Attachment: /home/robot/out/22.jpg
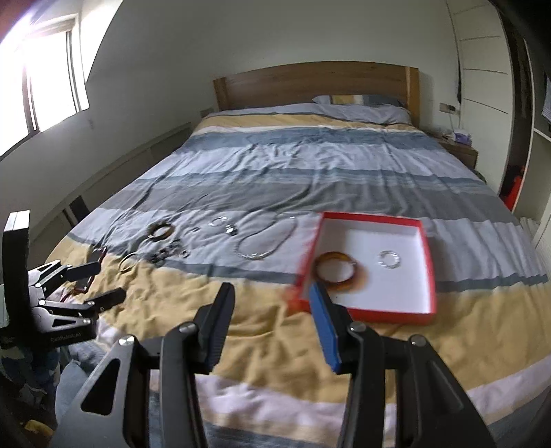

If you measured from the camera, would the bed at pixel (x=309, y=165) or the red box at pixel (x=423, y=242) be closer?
the red box
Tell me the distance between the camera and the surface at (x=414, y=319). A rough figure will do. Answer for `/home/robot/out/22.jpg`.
0.23 metres
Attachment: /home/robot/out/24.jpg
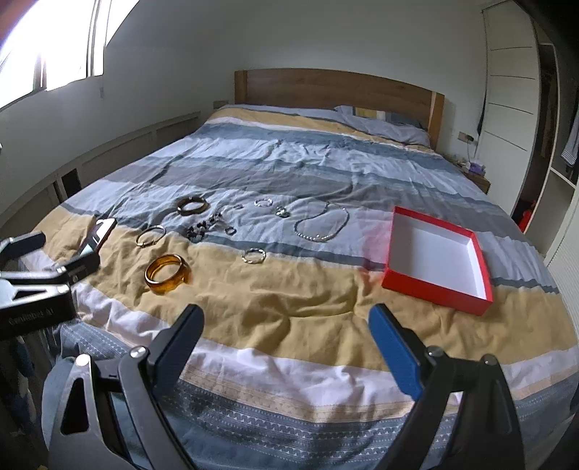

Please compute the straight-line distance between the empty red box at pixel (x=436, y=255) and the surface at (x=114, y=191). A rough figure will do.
0.90 metres
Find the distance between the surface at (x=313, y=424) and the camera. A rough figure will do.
0.16 metres
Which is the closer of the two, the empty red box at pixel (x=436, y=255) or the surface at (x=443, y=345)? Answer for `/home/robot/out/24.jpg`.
the surface at (x=443, y=345)
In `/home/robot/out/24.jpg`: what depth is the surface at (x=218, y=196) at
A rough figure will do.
0.52 metres
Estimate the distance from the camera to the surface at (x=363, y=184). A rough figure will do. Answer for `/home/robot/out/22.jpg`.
0.55 metres
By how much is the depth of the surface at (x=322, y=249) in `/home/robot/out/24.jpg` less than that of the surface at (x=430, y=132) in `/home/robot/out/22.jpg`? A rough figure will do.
0.94 metres
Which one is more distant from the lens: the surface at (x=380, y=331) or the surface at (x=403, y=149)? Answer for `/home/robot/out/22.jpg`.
the surface at (x=403, y=149)
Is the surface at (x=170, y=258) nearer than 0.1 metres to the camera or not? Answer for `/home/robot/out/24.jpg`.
no
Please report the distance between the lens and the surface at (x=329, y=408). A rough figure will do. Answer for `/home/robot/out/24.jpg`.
0.17 metres
